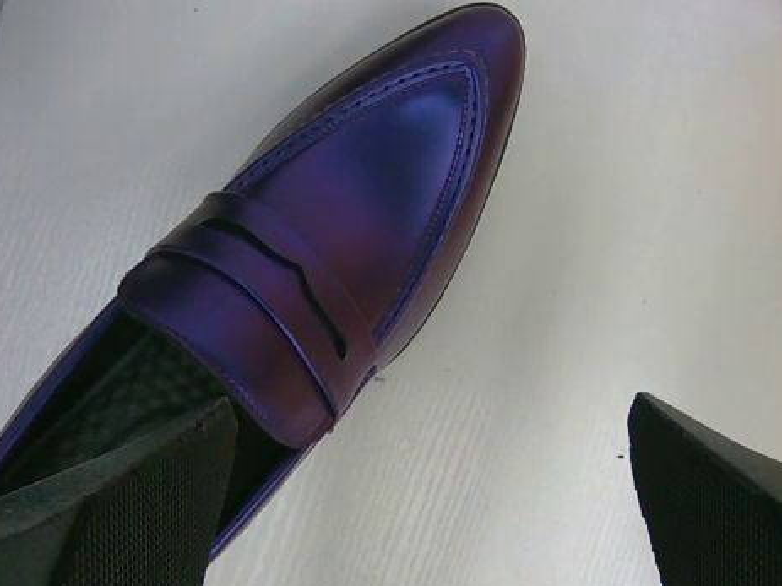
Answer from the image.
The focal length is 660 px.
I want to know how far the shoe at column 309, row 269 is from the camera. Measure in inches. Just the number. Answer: 8.7
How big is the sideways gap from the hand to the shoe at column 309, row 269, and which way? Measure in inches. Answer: left by 1.5
